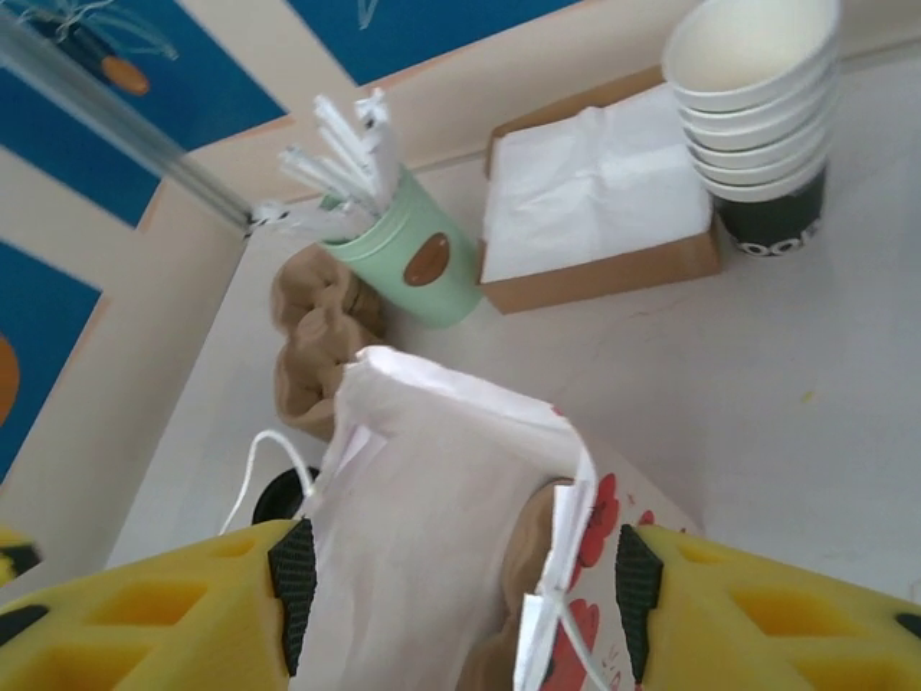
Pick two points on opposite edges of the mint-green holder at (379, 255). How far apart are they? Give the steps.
Physical size ≈ 9.8 cm
Edges: (380, 291), (455, 224)
Size in pixels = √((455 - 380)² + (291 - 224)²) = 101 px
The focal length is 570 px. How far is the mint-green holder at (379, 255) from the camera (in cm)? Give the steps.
Distance = focal length · physical size / size in pixels = 570 · 9.8 / 101 = 55.3 cm
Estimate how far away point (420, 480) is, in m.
0.33
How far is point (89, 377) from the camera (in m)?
0.80
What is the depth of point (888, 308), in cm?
39.0
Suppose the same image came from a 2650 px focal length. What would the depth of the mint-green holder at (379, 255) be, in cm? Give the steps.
Distance = focal length · physical size / size in pixels = 2650 · 9.8 / 101 = 257.1 cm
